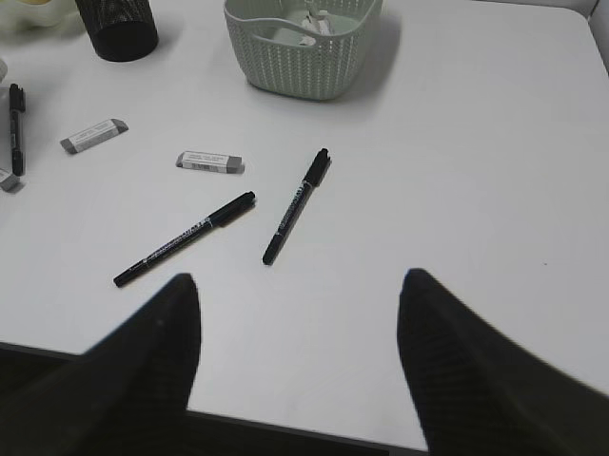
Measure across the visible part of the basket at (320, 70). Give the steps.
True size ≈ 13.9 cm
Edges: (234, 49), (367, 49)
Size in the image = 367 − 234 = 133 px
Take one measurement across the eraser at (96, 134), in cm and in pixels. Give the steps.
True size ≈ 6.2 cm
Edges: (65, 148), (124, 122)
Size in the image = √((124 − 65)² + (148 − 122)²) = 64 px
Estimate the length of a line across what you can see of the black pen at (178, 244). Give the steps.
True size ≈ 13.6 cm
Edges: (116, 284), (254, 196)
Size in the image = √((254 − 116)² + (284 − 196)²) = 164 px
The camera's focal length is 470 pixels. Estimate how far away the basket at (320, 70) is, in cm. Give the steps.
Depth = focal length × true size / size in the image = 470 × 13.9 / 133 = 49.1 cm
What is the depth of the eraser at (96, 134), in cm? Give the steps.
Depth = focal length × true size / size in the image = 470 × 6.2 / 64 = 45.5 cm
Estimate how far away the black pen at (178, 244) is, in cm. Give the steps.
Depth = focal length × true size / size in the image = 470 × 13.6 / 164 = 39.0 cm
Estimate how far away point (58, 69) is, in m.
0.551
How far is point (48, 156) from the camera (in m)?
0.466
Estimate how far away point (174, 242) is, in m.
0.394
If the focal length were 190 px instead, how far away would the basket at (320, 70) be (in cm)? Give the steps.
Depth = focal length × true size / size in the image = 190 × 13.9 / 133 = 19.9 cm
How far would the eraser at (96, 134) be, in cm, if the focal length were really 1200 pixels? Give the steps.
Depth = focal length × true size / size in the image = 1200 × 6.2 / 64 = 116.2 cm
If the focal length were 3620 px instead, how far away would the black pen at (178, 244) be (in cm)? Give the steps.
Depth = focal length × true size / size in the image = 3620 × 13.6 / 164 = 300.2 cm
